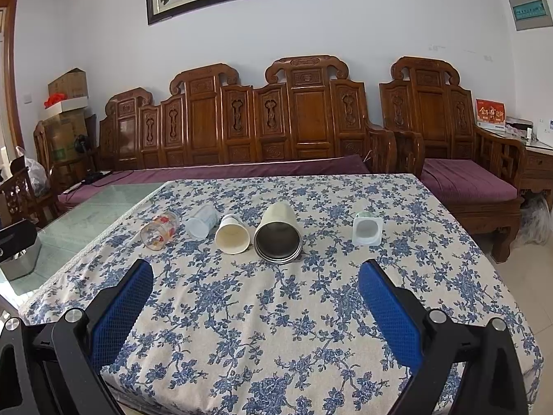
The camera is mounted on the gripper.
Please compute the straight-line distance between the white paper cup near (232,234) and the small white cup near (203,220). Answer in centimeters. Roughly is fine. roughly 11 centimetres
how long is the thing, the small white cup near (203,220)
Answer in centimeters. Roughly is fine. roughly 9 centimetres
Looking at this photo, what's the depth of the white paper cup near (232,234) in centimeters? Roughly is fine. roughly 52 centimetres
